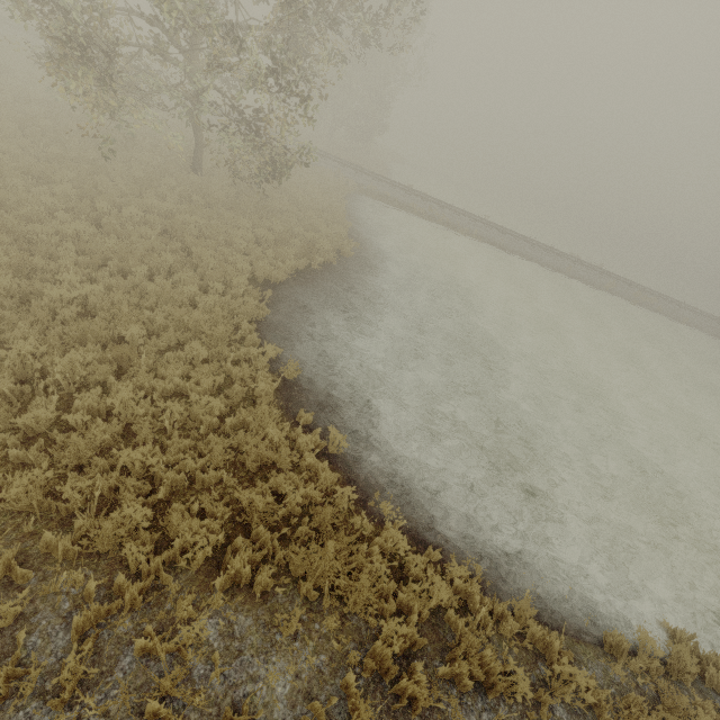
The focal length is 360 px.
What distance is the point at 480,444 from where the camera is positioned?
9.62 meters

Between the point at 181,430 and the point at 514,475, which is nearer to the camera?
the point at 181,430

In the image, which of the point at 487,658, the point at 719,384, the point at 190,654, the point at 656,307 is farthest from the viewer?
the point at 656,307

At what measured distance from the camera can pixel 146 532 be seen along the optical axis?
4.88 metres

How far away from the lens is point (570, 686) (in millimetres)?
5145

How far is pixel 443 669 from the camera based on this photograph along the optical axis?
475 cm

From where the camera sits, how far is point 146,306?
334 inches

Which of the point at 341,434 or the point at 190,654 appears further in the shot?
the point at 341,434

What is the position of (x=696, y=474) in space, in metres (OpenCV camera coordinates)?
(11.96, 4.05, 12.77)

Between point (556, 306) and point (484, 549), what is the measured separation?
20.5m

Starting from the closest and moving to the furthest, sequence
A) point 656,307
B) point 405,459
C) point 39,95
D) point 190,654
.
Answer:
point 190,654
point 405,459
point 39,95
point 656,307

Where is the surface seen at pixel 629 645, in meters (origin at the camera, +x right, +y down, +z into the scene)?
(4.48, 4.74, 5.98)

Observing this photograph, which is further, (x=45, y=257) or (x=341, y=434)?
(x=45, y=257)

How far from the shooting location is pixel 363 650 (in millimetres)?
4859

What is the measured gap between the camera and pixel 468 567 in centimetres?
656

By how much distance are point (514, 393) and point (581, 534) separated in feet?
16.2

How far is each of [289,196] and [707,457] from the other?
21132mm

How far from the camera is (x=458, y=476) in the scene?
8.38 meters

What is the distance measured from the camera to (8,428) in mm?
5602

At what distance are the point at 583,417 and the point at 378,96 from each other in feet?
107

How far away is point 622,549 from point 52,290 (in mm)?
13982
